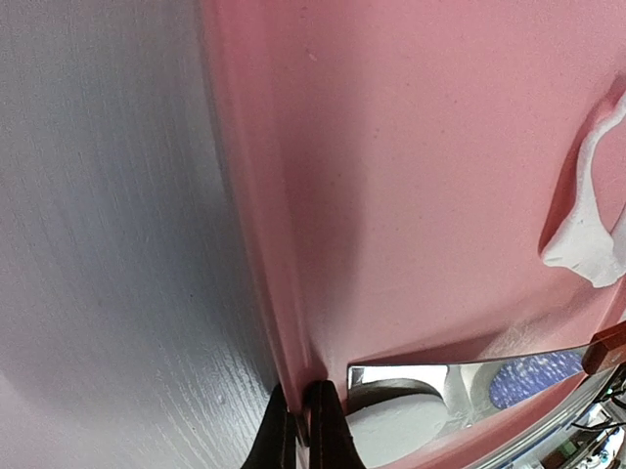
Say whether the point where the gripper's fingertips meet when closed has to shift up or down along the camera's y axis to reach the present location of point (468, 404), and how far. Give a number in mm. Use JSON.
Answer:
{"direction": "down", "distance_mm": 36}

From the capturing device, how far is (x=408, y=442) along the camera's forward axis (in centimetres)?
13.5

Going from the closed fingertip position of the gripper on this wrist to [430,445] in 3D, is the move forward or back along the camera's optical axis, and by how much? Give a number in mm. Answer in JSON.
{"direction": "forward", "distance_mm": 60}

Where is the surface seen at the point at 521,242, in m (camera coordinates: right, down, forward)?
(0.068, 0.005, 0.090)

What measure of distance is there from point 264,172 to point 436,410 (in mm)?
133

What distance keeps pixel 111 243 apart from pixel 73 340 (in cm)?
3.3

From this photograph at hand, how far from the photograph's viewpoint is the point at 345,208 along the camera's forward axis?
0.223ft

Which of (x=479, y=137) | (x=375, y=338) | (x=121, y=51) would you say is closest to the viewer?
(x=121, y=51)

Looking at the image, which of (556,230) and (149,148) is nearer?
(149,148)

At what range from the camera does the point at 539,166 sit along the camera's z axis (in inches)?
3.07

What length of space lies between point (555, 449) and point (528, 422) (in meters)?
0.48

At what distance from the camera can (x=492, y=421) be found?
0.17m

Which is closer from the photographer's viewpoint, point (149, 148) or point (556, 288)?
point (149, 148)

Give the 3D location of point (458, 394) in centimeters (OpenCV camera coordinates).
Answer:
(6.9, 7.5, 12.7)

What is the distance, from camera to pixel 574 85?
70 millimetres

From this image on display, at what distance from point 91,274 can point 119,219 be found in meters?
0.02

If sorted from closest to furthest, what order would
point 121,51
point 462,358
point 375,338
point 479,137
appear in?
1. point 121,51
2. point 479,137
3. point 375,338
4. point 462,358

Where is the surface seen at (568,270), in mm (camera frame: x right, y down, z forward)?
(111, 18, 109)

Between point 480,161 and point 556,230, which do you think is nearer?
point 480,161

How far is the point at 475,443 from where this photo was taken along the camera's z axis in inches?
7.11

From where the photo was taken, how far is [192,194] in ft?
0.20

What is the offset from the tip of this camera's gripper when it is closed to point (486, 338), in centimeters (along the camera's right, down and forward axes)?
(6.9, -1.0, 1.6)

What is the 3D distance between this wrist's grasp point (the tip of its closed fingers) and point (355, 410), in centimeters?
2.8

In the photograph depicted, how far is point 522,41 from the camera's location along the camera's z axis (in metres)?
0.06

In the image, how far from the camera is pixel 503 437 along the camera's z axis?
184mm

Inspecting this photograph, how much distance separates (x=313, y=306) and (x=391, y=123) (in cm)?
4.5

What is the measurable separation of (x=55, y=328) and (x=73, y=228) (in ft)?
0.10
